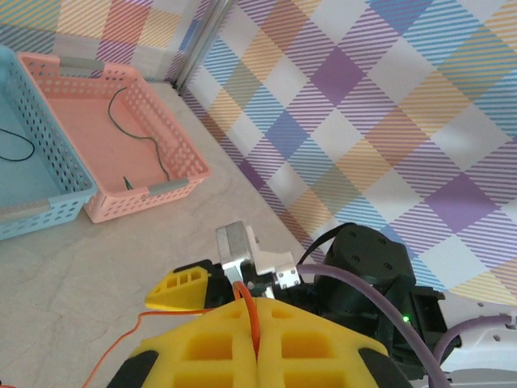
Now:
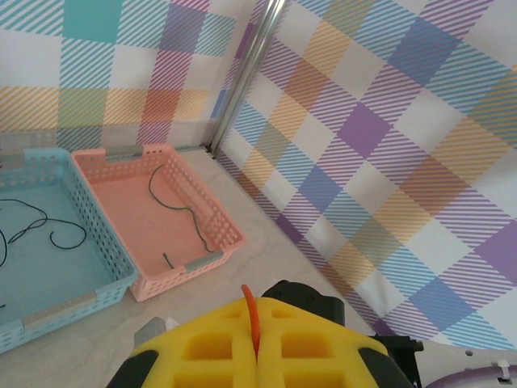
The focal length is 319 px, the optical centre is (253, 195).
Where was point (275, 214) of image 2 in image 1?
[238, 159]
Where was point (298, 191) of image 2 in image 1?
[264, 136]
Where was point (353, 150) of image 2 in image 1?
[324, 97]
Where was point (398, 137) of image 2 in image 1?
[370, 85]
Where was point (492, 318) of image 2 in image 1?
[430, 261]
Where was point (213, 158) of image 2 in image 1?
[179, 94]
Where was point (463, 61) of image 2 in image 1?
[442, 12]
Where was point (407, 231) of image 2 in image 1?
[366, 180]
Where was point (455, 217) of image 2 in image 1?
[412, 168]
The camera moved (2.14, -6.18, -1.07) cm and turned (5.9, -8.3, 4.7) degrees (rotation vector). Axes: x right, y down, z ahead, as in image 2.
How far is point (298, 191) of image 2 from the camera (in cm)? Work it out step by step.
Same point in image 1: (264, 136)
Lens distortion: small
With the camera's turn undone = (264, 136) rotated by (-5.9, 8.3, -4.7) degrees = (307, 166)
Disparity in y = 166 − 191 = -25 px
Pixels from centre = 166 − 195 = -29 px
Depth = (focal length × move down − pixels from centre × move ahead) / disparity = (319 × (-6.18) − (-29) × (-1.07)) / (-25) = (-1971.42 − 31.03) / (-25) = -2002.45 / (-25) = 80.1 cm
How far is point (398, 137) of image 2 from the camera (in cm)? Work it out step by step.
Same point in image 1: (370, 85)
Lens distortion: small
With the camera's turn undone = (370, 85) rotated by (-5.9, 8.3, -4.7) degrees = (412, 104)
Disparity in y = 104 − 137 = -33 px
Pixels from centre = 104 − 195 = -91 px
Depth = (focal length × move down − pixels from centre × move ahead) / disparity = (319 × (-6.18) − (-91) × (-1.07)) / (-33) = (-1971.42 − 97.37) / (-33) = -2068.79 / (-33) = 62.7 cm
